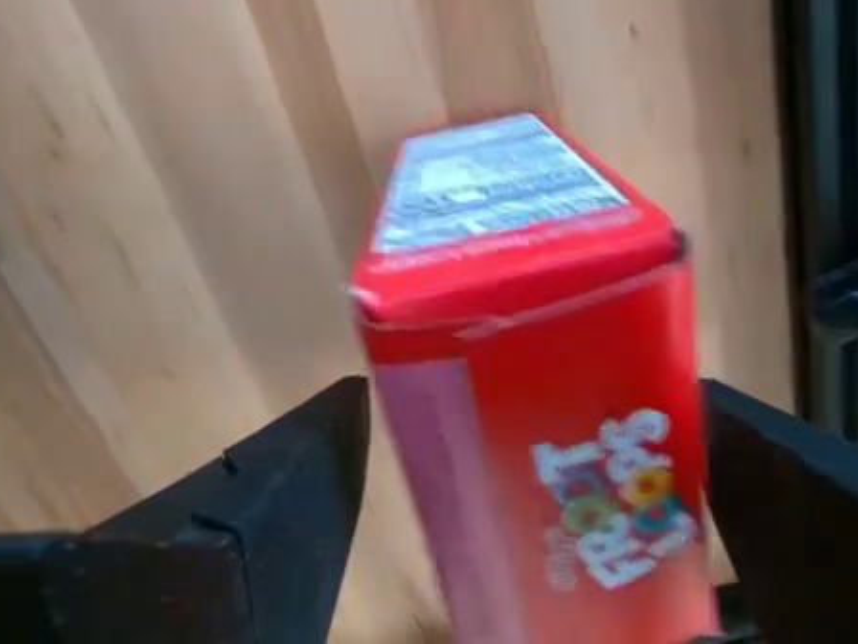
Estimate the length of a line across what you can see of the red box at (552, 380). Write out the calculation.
Physical size ≈ 4.2 cm
Edges: (379, 393), (695, 371)
Size in the image = √((695 - 379)² + (393 - 371)²) = 317 px
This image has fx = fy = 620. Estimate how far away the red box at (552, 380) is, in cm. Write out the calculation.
Depth = focal length × physical size / size in the image = 620 × 4.2 / 317 = 8.2 cm
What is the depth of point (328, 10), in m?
0.170
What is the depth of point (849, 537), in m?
0.067
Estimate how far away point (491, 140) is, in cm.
14.7
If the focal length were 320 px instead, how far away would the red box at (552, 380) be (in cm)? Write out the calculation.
Depth = focal length × physical size / size in the image = 320 × 4.2 / 317 = 4.2 cm
